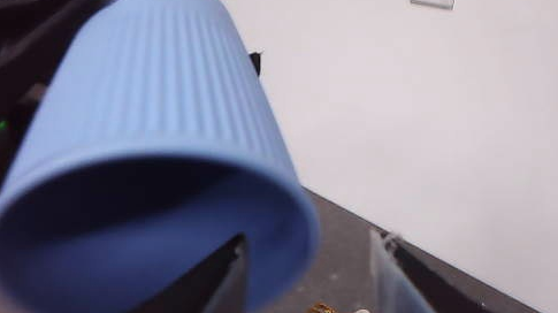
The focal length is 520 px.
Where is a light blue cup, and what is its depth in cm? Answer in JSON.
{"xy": [66, 235], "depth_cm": 14.7}
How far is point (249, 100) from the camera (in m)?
0.144
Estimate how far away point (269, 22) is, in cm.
110.1
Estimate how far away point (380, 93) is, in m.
0.968
